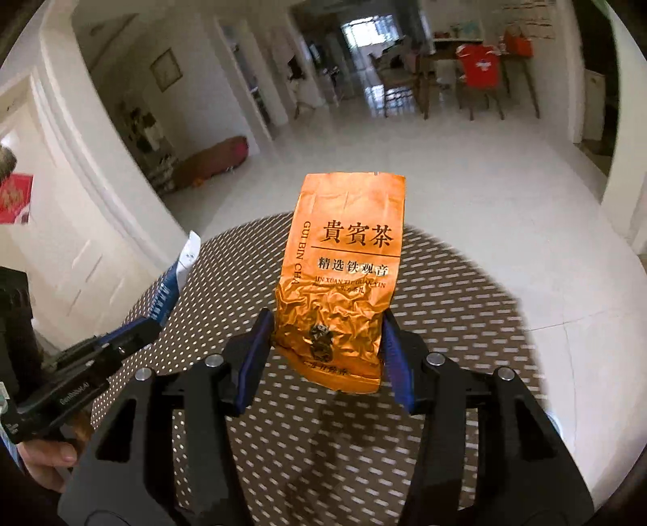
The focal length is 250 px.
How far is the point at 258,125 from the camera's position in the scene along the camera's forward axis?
10.009 ft

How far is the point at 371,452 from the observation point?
4.84 inches

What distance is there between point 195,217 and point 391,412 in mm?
2698

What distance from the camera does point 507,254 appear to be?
0.980m

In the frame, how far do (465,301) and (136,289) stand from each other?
6.591 ft

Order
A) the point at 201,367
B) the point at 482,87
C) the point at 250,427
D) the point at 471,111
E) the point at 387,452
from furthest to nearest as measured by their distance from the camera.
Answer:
the point at 471,111, the point at 482,87, the point at 250,427, the point at 387,452, the point at 201,367

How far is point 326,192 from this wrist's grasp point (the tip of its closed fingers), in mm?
69

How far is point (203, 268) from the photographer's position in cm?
33.6

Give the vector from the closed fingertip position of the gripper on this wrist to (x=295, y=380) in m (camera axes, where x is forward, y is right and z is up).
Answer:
(0.051, -0.025, -0.066)

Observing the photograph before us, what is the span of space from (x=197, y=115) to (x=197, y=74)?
61.5cm

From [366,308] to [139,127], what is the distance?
422.7cm

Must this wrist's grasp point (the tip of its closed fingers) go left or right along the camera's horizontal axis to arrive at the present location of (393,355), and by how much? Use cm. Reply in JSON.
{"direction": "right", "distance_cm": 2.6}

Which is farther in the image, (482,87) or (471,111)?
(471,111)

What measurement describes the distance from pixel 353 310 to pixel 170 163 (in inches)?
155.02

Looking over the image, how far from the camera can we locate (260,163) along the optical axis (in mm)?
2808

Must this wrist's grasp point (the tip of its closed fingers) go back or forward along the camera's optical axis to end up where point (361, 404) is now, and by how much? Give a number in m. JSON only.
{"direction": "forward", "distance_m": 0.023}

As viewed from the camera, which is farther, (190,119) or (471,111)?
(190,119)

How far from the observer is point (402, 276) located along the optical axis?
21.9 cm

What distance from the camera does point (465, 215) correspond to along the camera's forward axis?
124.9 cm

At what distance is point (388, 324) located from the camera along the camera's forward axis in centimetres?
10.5

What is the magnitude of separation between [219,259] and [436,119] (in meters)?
2.821

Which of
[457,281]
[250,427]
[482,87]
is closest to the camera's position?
[250,427]

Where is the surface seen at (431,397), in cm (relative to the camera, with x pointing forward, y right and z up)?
(6.2, 3.3, -4.5)

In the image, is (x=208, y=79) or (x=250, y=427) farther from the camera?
(x=208, y=79)

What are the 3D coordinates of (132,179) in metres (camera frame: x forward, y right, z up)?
(1.289, -1.335, 0.505)

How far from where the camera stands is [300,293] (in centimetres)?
12.2

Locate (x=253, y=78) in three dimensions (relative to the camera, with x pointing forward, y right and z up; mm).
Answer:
(3257, -1173, 2870)
